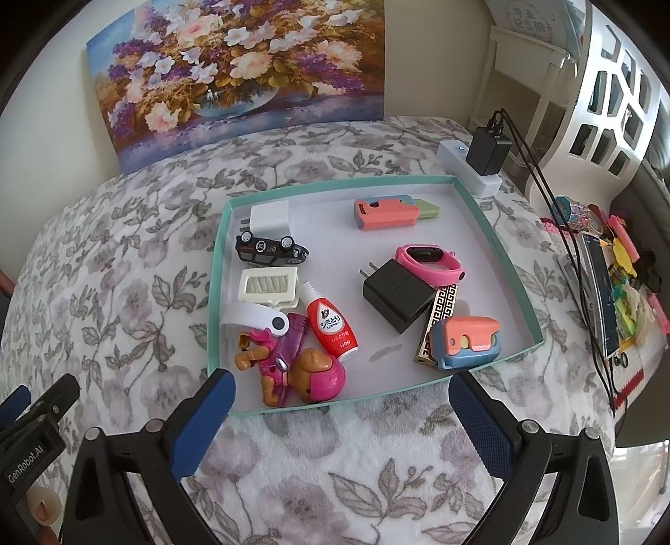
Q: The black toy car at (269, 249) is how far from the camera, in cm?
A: I'd estimate 22.9 cm.
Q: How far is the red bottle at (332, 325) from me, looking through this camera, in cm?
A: Roughly 20.3 cm.
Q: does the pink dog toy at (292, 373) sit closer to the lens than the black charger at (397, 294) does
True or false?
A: True.
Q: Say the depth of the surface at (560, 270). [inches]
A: Its depth is about 10.1 in.
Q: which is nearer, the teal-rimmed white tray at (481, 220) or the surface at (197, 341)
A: Closer: the surface at (197, 341)
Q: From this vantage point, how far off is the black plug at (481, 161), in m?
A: 0.282 m or so.
